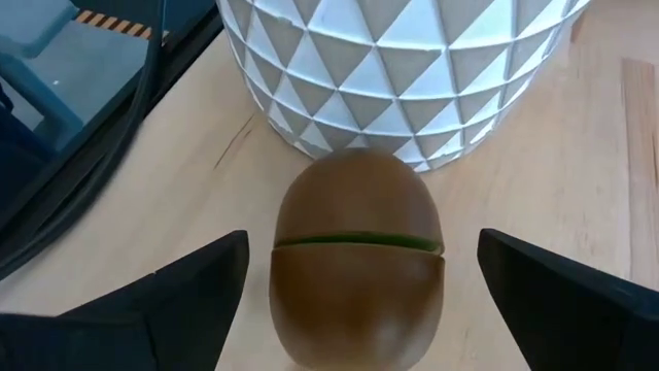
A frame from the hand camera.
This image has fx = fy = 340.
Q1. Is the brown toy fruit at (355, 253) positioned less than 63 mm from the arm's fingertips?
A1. yes

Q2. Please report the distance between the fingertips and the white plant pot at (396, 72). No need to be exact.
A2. 5 cm

